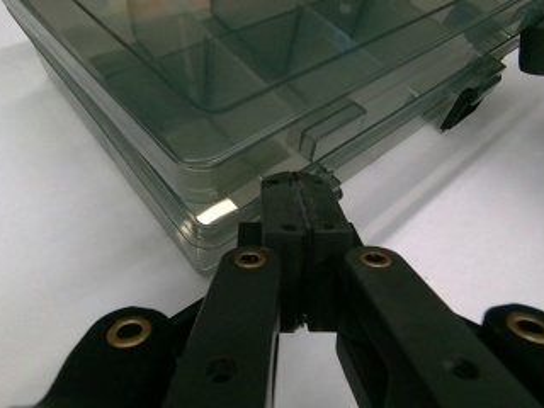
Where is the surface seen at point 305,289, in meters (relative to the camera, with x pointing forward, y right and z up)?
(0.084, 0.007, -0.020)

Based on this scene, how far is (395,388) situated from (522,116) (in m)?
0.215

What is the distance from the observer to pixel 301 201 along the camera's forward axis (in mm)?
91

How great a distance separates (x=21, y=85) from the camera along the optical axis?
164 mm

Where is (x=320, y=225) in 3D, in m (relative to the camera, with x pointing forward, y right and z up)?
(0.081, 0.011, -0.005)

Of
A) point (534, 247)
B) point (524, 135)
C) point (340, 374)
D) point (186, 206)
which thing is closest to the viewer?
point (186, 206)

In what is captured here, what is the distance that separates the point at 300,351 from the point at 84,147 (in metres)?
0.118

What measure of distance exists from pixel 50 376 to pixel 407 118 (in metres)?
0.152

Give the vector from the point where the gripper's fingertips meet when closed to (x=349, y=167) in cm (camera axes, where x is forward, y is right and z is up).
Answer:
(4.1, 2.3, 1.7)

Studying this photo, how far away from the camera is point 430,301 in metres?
0.063

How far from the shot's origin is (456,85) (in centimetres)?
16.3

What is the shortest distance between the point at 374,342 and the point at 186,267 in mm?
85

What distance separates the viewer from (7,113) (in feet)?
0.508

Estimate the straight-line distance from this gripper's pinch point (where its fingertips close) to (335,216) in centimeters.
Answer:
2.8

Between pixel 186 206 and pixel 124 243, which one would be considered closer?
pixel 186 206

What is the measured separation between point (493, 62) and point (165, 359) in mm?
186

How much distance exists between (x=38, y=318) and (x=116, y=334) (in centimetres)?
7.6

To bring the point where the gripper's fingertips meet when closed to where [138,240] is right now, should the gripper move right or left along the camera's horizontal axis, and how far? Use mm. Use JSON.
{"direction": "left", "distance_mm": 58}

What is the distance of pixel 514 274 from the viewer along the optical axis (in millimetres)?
155

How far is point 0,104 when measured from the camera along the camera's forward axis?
0.156 m

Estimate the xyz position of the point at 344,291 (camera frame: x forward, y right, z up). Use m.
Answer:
(0.077, 0.015, -0.018)

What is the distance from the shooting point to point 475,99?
17.4cm

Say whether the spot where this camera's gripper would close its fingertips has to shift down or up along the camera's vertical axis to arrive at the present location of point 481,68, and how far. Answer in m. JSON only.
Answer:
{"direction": "up", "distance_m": 0.063}

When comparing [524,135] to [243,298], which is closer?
[243,298]

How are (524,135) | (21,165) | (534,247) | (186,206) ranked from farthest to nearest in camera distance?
1. (524,135)
2. (534,247)
3. (21,165)
4. (186,206)

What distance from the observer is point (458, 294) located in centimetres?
14.6

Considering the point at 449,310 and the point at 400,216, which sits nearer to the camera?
the point at 449,310
